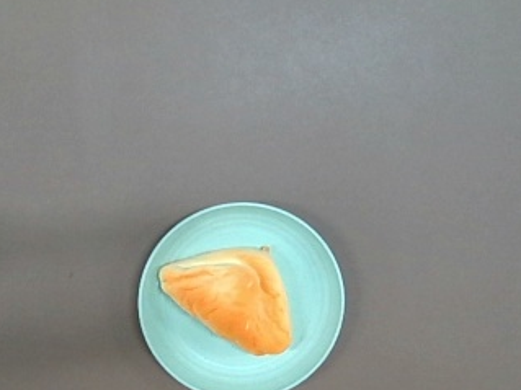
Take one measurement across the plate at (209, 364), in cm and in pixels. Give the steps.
Actual size ~ 20.1 cm
Edge pixels: (138, 301), (343, 301)
Apparent size = 343 - 138 = 205 px
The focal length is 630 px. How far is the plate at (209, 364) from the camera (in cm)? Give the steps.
Depth = focal length * actual size / apparent size = 630 * 20.1 / 205 = 61.8 cm
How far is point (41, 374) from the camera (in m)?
0.636
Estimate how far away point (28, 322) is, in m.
0.626
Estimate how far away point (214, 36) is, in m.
0.582
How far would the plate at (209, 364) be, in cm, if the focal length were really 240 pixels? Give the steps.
Depth = focal length * actual size / apparent size = 240 * 20.1 / 205 = 23.5 cm
